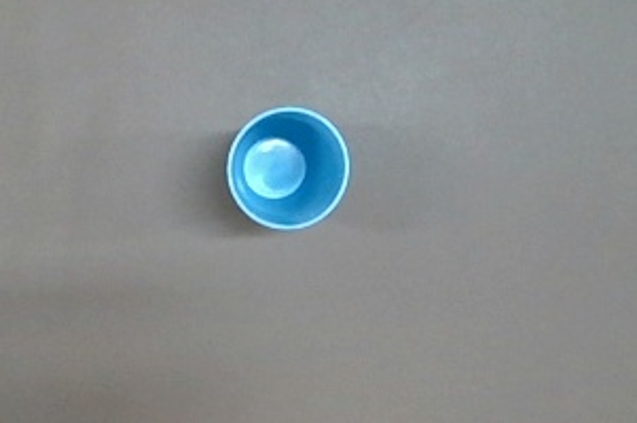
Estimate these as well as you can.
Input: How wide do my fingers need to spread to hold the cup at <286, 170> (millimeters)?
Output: About 88 millimeters.
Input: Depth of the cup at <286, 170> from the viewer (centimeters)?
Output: About 62.5 centimeters.
